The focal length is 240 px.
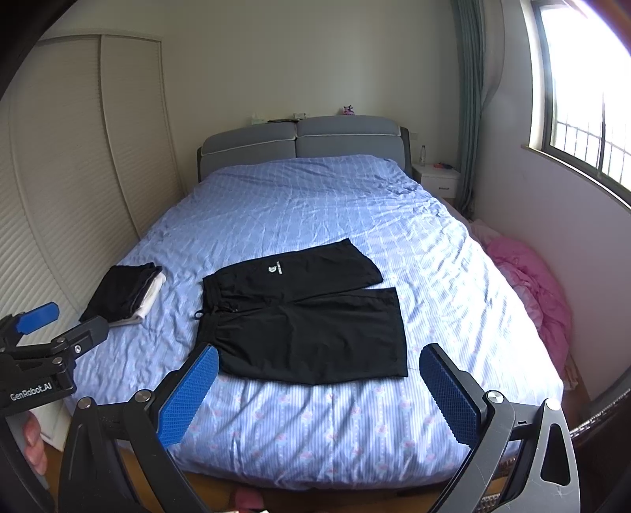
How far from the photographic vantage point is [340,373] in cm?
48.3

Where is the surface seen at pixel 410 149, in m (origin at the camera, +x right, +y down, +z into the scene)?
(0.849, -1.156, 1.959)

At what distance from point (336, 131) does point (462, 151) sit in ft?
3.73

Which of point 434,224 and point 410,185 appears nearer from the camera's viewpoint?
point 434,224

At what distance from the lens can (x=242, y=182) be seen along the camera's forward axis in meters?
1.50

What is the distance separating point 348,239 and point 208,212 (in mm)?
836

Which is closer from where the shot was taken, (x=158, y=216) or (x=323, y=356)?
(x=323, y=356)

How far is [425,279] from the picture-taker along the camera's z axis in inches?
26.64

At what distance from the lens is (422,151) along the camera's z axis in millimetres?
1976

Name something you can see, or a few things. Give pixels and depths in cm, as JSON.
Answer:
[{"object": "nightstand", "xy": [436, 178], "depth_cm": 185.1}]

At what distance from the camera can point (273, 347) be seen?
540 millimetres

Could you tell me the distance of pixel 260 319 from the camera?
595mm

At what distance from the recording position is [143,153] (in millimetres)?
1560

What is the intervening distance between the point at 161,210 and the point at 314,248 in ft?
6.55

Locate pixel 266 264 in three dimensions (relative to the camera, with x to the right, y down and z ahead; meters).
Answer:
(-0.178, -0.027, 0.782)

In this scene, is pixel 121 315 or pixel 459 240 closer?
pixel 121 315

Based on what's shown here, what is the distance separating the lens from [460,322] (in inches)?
21.39

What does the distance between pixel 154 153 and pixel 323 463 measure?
2585 millimetres
